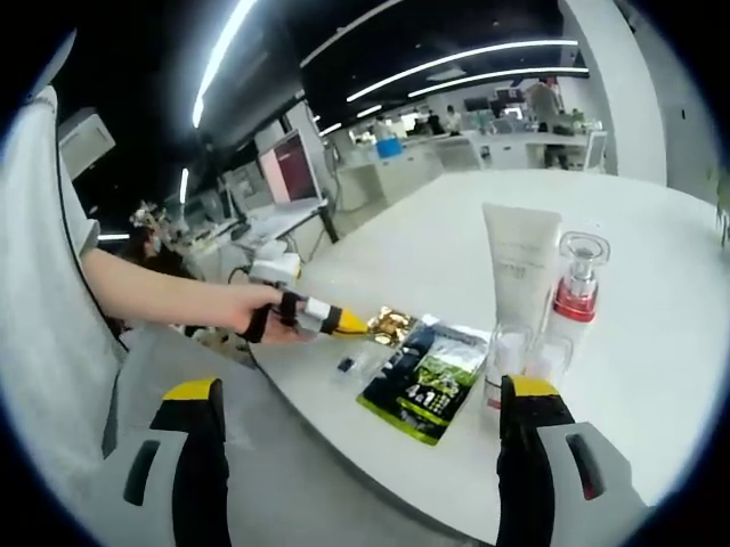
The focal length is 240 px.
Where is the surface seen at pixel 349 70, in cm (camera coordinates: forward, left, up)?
(305.6, 19.8, 354.1)

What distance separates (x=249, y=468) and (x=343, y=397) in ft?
0.535

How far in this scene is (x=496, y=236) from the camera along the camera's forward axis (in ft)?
0.496

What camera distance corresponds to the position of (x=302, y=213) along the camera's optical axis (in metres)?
0.683

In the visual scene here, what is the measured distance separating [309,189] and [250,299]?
0.496 m

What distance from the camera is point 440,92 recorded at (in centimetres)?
357.7

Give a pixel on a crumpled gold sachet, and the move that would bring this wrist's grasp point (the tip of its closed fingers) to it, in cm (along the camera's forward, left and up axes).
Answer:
(395, 325), offset (23.0, -4.0, -2.1)

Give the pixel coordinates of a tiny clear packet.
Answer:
(347, 365)

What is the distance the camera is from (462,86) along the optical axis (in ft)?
10.723

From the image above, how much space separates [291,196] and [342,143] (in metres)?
4.498

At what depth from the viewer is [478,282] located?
0.367 metres

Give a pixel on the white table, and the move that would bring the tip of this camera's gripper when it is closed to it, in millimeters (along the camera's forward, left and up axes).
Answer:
[434, 233], offset (453, -171, 161)

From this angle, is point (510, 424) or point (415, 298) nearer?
point (510, 424)

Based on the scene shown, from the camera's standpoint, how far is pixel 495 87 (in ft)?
9.658

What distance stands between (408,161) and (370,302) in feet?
8.288

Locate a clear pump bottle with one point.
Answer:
[576,284]

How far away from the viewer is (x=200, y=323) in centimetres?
25.7

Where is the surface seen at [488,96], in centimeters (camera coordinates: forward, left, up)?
(314.0, -240.2, 336.9)

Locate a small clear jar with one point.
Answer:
(508,351)

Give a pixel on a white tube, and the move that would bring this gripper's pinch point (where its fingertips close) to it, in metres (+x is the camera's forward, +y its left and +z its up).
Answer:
[519, 264], offset (0.016, -0.100, 0.062)

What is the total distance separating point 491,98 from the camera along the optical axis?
10.309 ft

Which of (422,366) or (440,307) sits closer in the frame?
(422,366)

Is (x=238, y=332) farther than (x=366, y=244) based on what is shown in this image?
No
